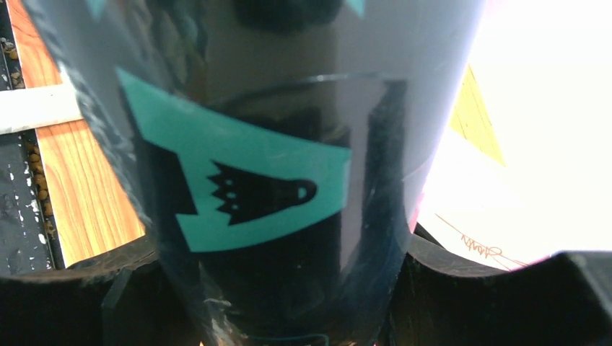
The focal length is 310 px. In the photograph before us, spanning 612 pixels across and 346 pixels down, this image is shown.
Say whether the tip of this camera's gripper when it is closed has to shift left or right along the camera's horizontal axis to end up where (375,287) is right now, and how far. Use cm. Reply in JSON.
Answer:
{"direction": "right", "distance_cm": 2.3}

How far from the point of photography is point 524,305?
0.137 feet

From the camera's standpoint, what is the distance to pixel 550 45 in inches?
21.28

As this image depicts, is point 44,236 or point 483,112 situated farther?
point 483,112

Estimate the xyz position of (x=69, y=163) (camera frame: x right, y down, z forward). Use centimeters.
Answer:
(-17.4, -0.5, 22.9)

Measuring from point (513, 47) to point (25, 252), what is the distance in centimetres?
75.5

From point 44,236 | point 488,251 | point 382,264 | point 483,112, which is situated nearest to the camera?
point 382,264

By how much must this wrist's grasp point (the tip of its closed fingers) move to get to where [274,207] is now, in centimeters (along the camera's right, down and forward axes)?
(0.1, -1.2, -9.7)

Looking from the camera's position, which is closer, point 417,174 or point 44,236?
point 417,174

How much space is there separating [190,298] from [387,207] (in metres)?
0.05

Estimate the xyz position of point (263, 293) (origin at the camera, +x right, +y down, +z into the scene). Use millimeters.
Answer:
(-8, 25, 62)

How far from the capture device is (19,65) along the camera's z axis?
0.23 m

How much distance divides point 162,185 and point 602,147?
2.289ft

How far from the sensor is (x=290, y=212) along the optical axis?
0.174ft

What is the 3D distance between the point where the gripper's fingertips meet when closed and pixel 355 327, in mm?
76

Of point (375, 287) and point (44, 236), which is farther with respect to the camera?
point (44, 236)

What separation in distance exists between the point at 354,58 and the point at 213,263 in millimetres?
45

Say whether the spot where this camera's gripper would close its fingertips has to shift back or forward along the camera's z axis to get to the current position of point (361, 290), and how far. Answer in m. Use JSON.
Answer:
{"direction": "back", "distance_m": 0.079}

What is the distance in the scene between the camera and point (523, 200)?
0.57 metres

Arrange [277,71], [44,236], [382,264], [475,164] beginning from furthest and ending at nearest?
[475,164] > [44,236] > [382,264] > [277,71]

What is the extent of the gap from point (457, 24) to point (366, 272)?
5.0cm

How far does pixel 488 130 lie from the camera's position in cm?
60.8

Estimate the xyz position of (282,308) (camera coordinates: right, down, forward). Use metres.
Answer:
(-0.004, 0.029, 0.065)

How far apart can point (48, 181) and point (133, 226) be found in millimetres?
65

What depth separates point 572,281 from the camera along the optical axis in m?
0.03

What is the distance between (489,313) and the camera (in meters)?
0.05

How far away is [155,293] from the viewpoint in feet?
0.26
